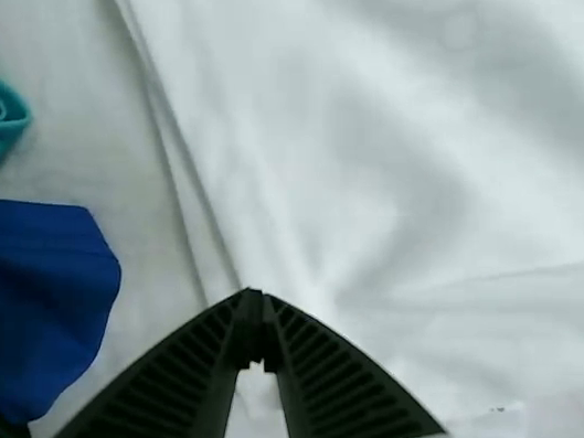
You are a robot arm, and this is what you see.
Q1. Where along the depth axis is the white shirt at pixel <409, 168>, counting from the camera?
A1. About 0.140 m

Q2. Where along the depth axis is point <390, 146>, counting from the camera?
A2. About 0.139 m

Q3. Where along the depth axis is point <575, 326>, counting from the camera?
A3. About 0.152 m

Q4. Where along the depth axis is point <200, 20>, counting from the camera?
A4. About 0.131 m

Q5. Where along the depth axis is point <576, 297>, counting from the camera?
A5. About 0.149 m

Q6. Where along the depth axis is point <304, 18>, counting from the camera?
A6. About 0.131 m

